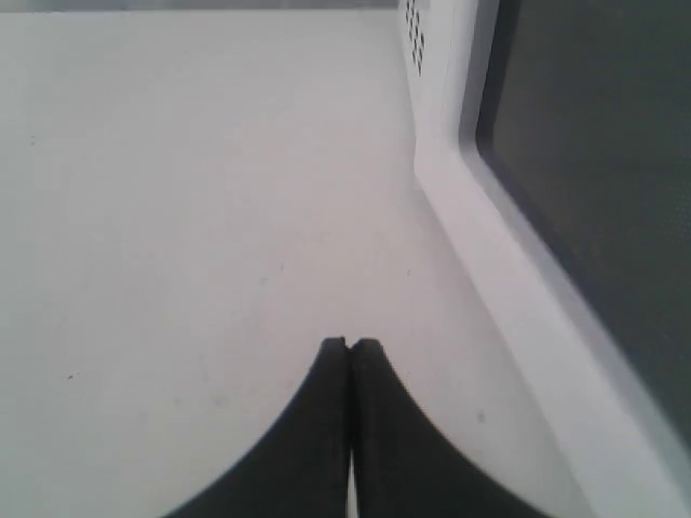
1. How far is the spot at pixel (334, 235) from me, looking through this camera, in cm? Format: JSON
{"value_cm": 34.4}
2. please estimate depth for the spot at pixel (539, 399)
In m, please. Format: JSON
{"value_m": 0.253}
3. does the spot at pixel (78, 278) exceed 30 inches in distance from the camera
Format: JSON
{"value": false}
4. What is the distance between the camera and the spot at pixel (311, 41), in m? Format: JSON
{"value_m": 0.585}
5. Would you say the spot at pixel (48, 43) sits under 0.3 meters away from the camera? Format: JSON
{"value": false}
